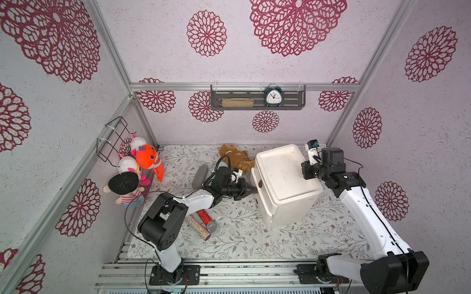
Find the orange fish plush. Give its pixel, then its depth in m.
(147, 156), 0.909 m
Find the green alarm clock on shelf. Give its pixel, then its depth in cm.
(273, 95), 91.8 cm
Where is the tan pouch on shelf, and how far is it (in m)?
(225, 102), 0.904 m
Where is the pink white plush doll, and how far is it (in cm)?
(131, 164), 87.0 cm
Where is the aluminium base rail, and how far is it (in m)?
(117, 275), 0.768 m
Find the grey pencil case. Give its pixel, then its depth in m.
(199, 177), 1.042 m
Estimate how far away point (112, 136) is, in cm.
80.1
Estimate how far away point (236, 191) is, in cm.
78.7
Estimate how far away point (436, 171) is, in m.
0.617
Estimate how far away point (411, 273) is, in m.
0.414
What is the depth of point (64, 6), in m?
0.602
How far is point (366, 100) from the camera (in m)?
0.946
